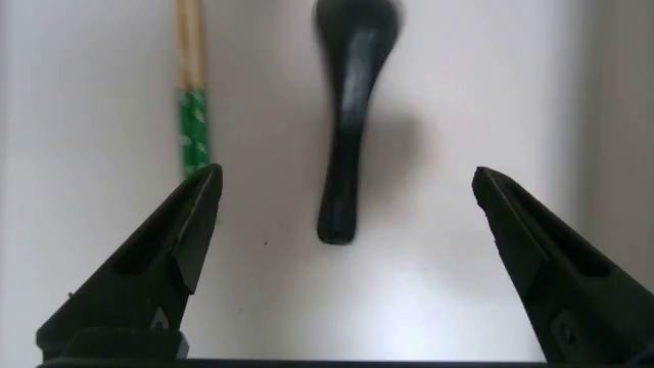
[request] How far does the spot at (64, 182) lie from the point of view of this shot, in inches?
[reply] 7.2 inches.
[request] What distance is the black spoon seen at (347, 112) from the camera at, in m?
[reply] Around 0.185 metres.
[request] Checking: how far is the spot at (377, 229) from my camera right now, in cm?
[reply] Close to 20.1 centimetres.
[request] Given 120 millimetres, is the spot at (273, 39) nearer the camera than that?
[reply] no
